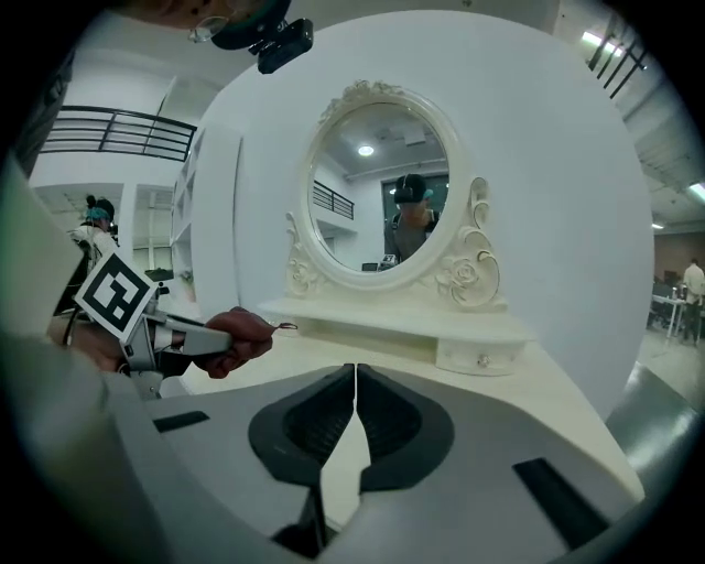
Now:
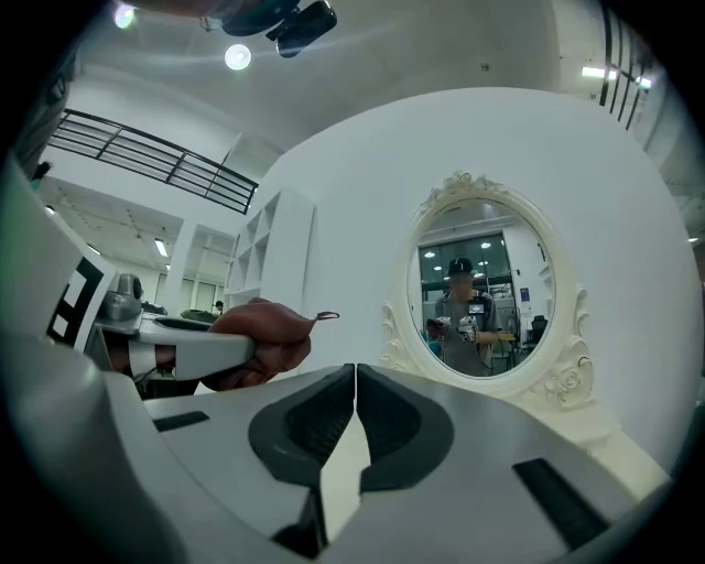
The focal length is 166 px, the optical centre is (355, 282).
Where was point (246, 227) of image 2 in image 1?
[181, 173]
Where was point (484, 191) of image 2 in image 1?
[379, 94]
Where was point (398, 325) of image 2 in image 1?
[297, 229]
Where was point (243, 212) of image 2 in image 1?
[183, 159]
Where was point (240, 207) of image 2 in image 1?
[180, 155]
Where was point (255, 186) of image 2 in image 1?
[193, 130]
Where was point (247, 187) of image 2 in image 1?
[185, 133]
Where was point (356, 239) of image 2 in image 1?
[272, 160]
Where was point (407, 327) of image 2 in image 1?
[303, 228]
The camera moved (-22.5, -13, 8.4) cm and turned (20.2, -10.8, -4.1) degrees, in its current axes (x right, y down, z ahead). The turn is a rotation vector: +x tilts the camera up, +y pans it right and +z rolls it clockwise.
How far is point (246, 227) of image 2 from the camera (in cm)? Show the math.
Match in image 1: (181, 173)
Lens distortion: too large to triangulate
Estimated depth: about 136.8 cm
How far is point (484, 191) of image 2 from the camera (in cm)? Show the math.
Match in image 1: (379, 94)
Lens distortion: too large to triangulate
Estimated depth: about 42.9 cm
